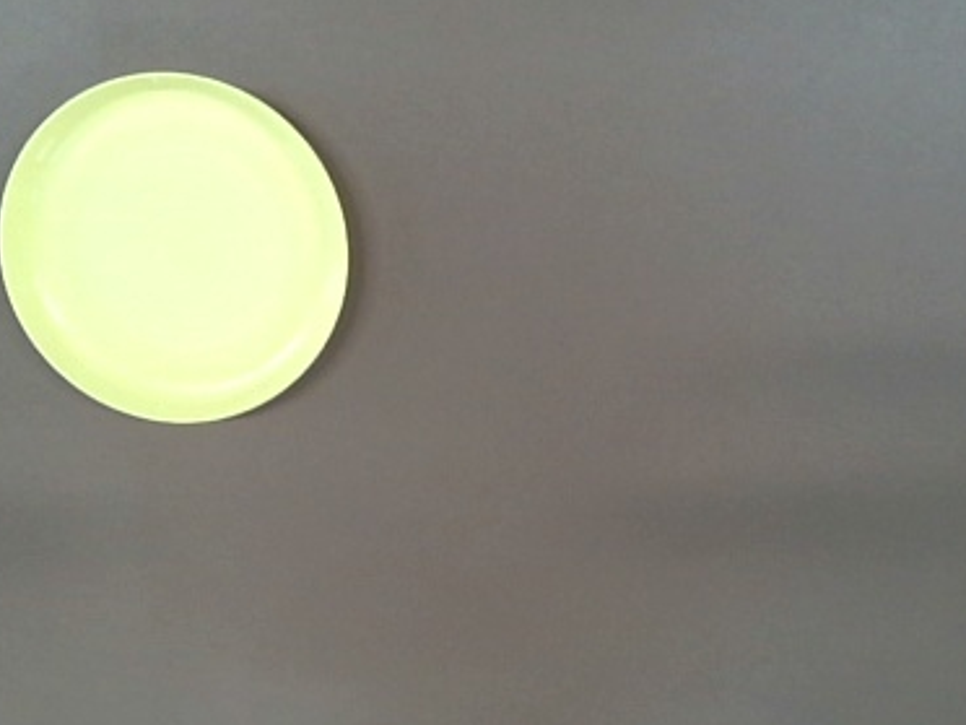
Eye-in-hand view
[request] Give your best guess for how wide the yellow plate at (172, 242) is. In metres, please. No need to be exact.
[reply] Approx. 0.19 m
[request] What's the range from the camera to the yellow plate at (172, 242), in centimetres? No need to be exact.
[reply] Approx. 55 cm
